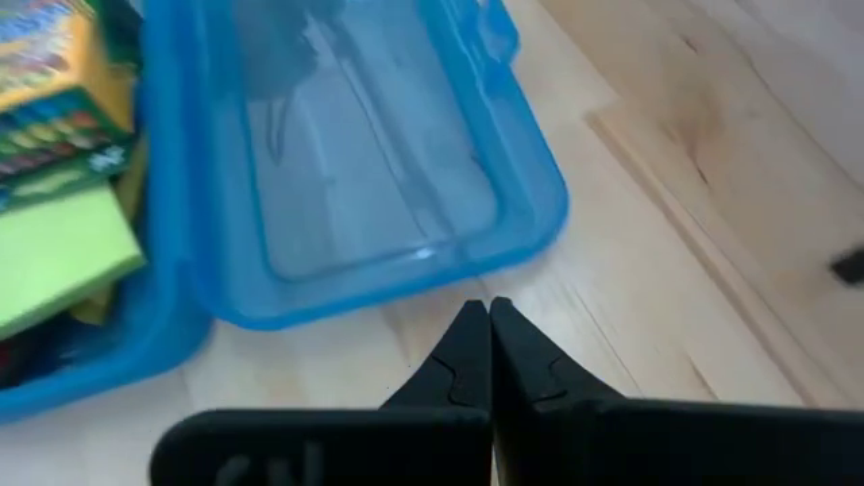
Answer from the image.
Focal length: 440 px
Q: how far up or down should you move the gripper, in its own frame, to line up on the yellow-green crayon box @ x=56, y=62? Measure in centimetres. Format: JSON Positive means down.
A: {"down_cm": -6.3}
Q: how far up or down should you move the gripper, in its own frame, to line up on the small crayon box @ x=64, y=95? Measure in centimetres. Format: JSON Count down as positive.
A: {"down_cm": -5.1}
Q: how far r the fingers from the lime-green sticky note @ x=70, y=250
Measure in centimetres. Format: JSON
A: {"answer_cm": 15.5}
